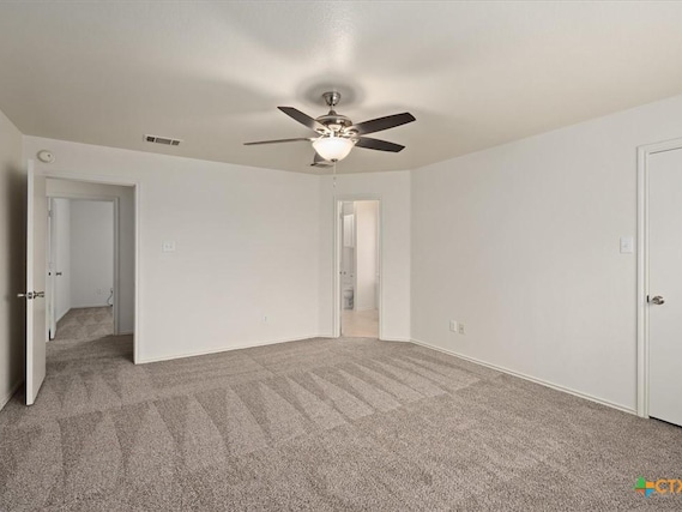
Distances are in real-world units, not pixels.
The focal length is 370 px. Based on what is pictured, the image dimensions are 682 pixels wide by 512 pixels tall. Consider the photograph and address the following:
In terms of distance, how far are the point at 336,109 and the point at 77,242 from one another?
751 cm

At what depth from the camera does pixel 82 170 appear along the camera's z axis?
13.0 ft

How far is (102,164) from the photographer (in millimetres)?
4064

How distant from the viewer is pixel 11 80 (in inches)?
99.4

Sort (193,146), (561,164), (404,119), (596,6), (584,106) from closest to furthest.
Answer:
(596,6)
(404,119)
(584,106)
(561,164)
(193,146)

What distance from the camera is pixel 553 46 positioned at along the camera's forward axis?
1.99 m

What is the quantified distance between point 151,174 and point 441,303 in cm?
378

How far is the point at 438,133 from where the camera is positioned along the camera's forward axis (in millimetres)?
3480

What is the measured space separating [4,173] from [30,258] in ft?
2.47

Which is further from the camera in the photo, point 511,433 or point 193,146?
point 193,146

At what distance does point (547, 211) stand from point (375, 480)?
2.80 metres

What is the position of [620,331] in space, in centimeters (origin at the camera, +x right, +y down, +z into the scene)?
(227, 61, 295)

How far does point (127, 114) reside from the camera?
10.2ft

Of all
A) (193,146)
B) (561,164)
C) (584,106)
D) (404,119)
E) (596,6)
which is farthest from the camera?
(193,146)

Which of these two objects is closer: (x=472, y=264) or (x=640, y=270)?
(x=640, y=270)

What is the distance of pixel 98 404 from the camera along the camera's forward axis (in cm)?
312

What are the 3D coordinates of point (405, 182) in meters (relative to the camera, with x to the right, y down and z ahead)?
(0.90, -1.01, 5.10)

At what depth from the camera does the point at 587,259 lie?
3.16 m

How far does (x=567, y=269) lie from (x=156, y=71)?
141 inches

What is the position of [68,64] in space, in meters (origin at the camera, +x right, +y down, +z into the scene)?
(-1.63, -1.16, 2.29)

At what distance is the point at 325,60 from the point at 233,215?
3.03 metres

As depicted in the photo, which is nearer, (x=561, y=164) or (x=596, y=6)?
(x=596, y=6)

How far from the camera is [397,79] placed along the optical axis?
239 centimetres
